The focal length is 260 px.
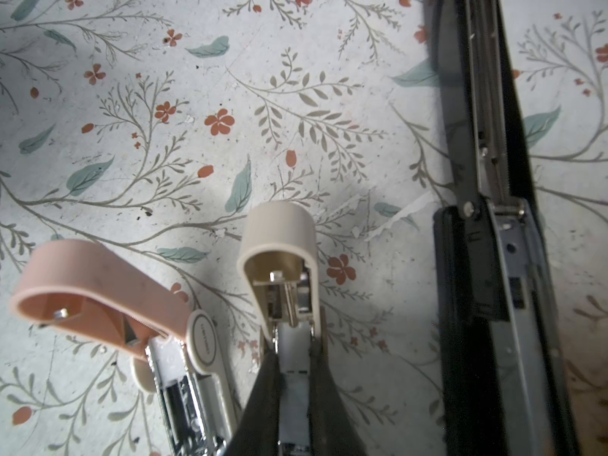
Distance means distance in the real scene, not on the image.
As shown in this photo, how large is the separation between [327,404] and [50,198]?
185 millimetres

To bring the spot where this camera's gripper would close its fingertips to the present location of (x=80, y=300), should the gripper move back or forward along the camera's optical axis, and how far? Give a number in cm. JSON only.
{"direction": "back", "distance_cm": 2.4}

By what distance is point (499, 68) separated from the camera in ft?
0.376

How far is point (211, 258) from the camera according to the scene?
5.32 inches

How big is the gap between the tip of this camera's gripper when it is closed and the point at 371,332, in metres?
0.047

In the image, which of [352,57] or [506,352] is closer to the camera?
[506,352]

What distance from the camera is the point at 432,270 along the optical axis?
128 millimetres

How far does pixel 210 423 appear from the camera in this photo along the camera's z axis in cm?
11.1

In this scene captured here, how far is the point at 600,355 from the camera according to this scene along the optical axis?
11.8cm

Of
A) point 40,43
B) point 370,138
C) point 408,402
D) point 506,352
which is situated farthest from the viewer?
point 40,43

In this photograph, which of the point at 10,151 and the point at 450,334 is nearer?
the point at 450,334

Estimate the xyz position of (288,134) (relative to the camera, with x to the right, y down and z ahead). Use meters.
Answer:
(-0.009, -0.050, 0.145)

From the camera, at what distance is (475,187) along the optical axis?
0.353 feet

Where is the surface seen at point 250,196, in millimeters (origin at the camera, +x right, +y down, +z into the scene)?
(-30, -16, 140)

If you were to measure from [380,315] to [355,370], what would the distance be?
0.027 m

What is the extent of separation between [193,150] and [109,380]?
12.0 centimetres

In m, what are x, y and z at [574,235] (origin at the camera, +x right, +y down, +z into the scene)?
(0.129, 0.003, 0.127)

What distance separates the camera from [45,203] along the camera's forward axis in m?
0.146

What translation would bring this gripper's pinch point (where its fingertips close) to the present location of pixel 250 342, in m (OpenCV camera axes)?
(-0.023, 0.005, 0.031)

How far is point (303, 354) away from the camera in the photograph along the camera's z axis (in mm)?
93

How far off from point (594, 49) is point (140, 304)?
0.814 feet

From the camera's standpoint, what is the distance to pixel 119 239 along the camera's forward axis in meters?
0.140

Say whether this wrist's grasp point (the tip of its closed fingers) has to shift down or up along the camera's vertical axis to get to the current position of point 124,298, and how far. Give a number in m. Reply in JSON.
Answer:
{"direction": "up", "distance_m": 0.028}

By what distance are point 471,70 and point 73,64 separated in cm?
23.4

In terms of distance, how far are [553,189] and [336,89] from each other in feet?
0.399

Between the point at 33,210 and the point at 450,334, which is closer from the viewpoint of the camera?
the point at 450,334

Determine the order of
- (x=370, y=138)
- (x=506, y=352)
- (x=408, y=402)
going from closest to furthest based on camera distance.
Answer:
(x=506, y=352) < (x=408, y=402) < (x=370, y=138)
